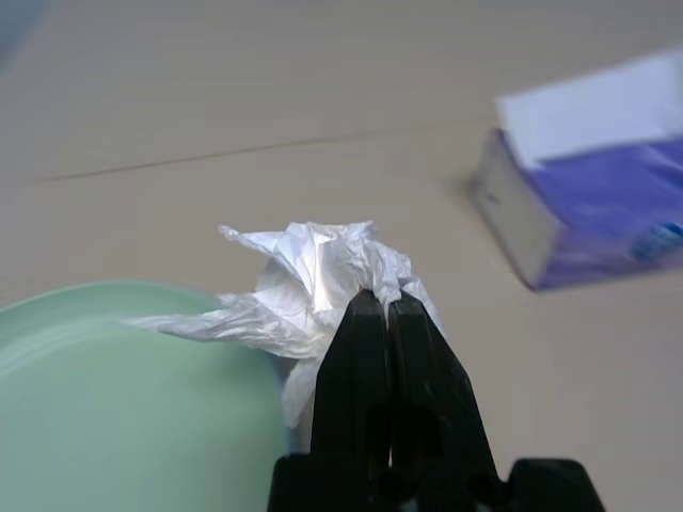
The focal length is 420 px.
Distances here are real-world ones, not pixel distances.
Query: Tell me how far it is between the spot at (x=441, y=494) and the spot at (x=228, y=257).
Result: ~23.6 centimetres
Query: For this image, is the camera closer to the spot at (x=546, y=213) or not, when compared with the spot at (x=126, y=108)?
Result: Yep
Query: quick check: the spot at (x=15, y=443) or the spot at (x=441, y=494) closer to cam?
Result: The spot at (x=441, y=494)
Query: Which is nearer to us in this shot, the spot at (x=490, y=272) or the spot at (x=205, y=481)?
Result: The spot at (x=205, y=481)
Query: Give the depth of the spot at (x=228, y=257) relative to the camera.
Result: ~27.5 centimetres
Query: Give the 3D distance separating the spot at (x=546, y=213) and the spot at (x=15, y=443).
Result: ~28.1 centimetres
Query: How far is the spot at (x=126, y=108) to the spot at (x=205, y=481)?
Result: ~37.9 centimetres
